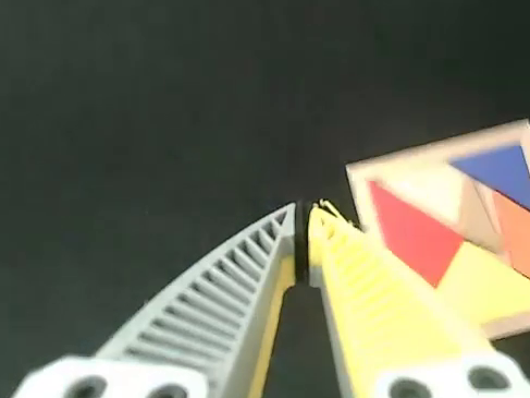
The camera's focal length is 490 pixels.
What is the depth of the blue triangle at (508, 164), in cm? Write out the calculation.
Actual size ≈ 3.2 cm
Endpoints: (494, 189), (519, 146)
Size in pixels = √((519 - 494)² + (189 - 146)²) = 50 px
Depth = focal length · actual size / size in pixels = 490 · 3.2 / 50 = 31.4 cm
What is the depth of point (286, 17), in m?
0.335
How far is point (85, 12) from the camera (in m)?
0.337
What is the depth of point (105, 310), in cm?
31.2
